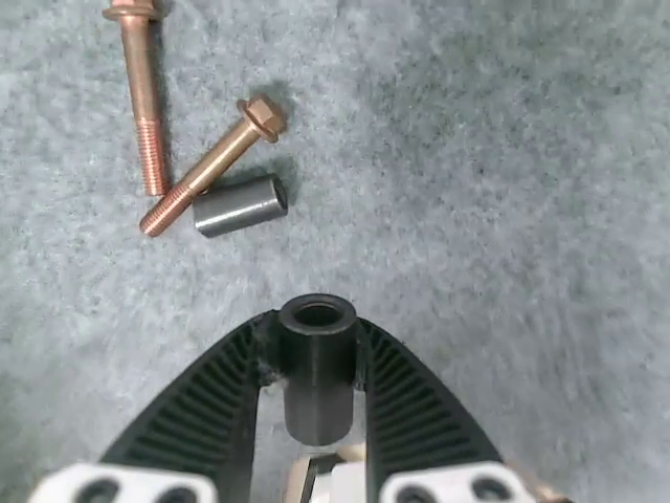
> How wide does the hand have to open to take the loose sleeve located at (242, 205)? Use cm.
approx. 1.7 cm
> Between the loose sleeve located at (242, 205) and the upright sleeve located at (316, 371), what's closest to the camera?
the upright sleeve
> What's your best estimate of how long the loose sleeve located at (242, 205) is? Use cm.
approx. 3.7 cm
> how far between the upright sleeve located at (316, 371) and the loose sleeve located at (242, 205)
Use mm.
approx. 85 mm
